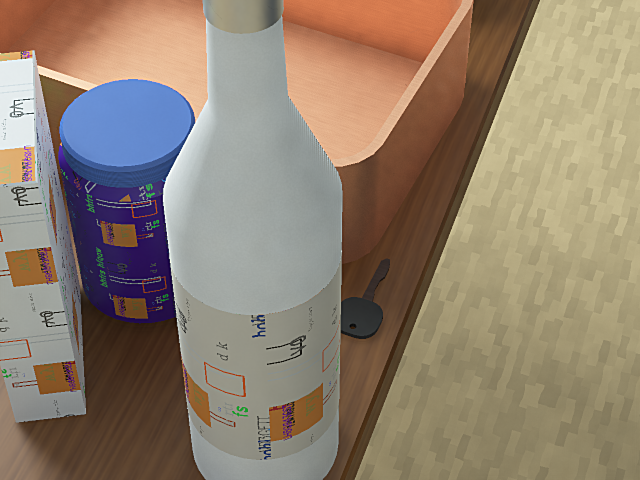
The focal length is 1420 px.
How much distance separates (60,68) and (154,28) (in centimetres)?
7.2

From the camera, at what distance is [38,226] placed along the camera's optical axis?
2.098 ft

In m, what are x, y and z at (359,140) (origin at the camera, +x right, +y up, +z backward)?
(0.025, 0.062, -0.885)

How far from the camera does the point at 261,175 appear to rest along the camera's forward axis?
56.0 cm

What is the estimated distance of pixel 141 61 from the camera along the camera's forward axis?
0.936 meters

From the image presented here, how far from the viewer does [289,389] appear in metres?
0.645

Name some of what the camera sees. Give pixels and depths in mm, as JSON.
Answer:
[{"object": "jar", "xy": [123, 193], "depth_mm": 711}, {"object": "box", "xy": [35, 258], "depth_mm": 655}]

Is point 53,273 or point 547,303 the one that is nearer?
point 53,273

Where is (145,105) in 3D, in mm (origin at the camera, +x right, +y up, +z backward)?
(-90, 69, -730)

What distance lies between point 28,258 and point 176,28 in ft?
1.124

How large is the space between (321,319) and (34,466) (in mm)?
197

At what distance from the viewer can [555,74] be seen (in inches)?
79.35

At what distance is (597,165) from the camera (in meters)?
1.892

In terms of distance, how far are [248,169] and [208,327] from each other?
9.0 cm

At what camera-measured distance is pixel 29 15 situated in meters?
0.955

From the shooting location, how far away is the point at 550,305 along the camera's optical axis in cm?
172.9

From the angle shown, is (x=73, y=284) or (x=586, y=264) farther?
(x=586, y=264)

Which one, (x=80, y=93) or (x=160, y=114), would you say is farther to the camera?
(x=80, y=93)
